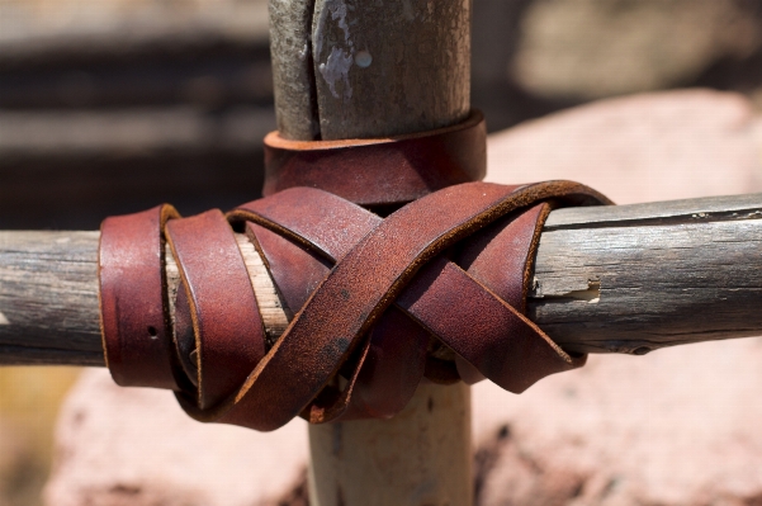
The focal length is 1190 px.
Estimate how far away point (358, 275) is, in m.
0.446
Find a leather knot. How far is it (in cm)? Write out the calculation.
Pixel: (336, 299)
Endpoints: (104, 322), (606, 201)
Size in pixels = sqrt((606 - 104)^2 + (322 - 201)^2) = 516 px
Real size: about 20.0 cm
Depth = focal length * real size / size in pixels = 1190 * 20.0 / 516 = 46.1 cm
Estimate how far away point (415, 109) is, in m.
0.490
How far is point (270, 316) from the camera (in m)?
0.467
